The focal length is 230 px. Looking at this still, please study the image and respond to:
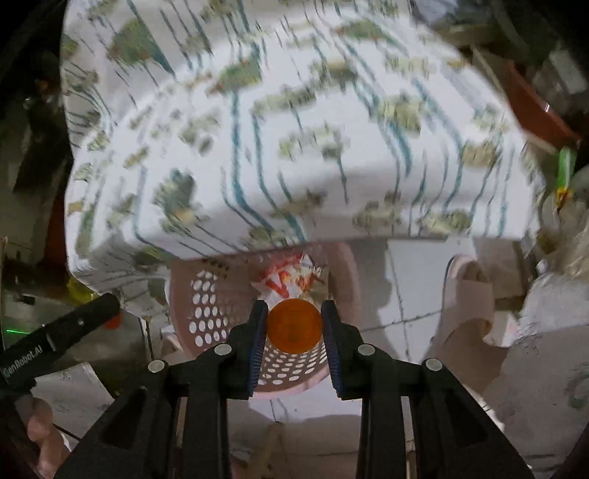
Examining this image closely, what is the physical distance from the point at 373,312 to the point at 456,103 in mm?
376

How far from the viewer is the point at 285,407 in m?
0.399

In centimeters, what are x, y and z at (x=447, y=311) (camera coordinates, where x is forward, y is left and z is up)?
(34.6, -29.0, -12.0)

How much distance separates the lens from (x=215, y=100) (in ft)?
0.572

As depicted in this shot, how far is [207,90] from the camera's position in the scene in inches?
7.29

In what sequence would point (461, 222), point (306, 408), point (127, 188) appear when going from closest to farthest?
point (461, 222) < point (127, 188) < point (306, 408)

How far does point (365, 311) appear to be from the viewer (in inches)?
16.11

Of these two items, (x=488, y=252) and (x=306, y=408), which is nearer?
(x=488, y=252)

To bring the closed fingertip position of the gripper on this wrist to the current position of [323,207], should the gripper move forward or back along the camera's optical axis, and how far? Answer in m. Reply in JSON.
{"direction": "forward", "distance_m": 0.027}

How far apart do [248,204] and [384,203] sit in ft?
0.319

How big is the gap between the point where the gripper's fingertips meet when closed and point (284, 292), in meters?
0.297

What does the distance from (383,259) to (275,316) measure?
35.4 cm

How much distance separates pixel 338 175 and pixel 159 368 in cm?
13.1

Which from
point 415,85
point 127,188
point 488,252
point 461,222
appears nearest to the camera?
point 415,85

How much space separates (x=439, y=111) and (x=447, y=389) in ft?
0.552

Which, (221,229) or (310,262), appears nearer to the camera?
(221,229)

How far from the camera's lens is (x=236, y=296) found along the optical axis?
0.402 metres

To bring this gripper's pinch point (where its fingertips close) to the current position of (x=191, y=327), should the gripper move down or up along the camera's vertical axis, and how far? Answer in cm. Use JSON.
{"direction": "down", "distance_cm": 7.3}

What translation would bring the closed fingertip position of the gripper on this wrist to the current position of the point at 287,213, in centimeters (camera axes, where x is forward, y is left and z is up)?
(2.9, 0.6, 6.1)

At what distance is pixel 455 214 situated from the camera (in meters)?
0.156

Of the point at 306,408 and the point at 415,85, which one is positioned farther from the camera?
the point at 306,408

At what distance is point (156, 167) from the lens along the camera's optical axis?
170 mm

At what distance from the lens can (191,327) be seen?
0.278m

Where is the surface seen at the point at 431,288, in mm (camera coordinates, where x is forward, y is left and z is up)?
(384, -271, -81)

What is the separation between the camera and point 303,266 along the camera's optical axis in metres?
0.418

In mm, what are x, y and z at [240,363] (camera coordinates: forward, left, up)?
(73, 19, -42)

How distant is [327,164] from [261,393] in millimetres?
232
